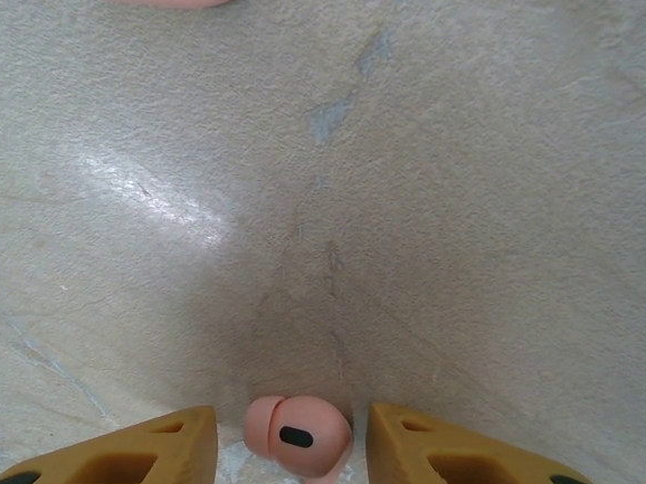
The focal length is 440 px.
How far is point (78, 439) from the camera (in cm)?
11.1
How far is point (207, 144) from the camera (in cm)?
7.7
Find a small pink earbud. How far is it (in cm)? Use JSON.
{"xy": [301, 433], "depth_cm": 8.6}
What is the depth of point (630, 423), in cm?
8.2
